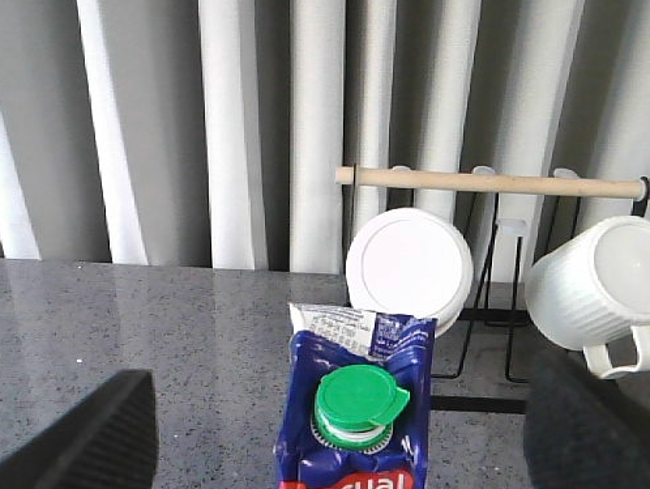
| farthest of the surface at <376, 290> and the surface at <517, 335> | surface at <517, 335> |
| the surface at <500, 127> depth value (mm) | 617 |
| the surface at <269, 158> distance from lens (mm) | 643 |
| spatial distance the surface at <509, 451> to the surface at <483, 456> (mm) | 21 |
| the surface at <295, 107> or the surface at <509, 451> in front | surface at <509, 451> |
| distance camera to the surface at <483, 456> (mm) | 465 |
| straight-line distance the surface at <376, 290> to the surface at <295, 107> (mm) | 243 |
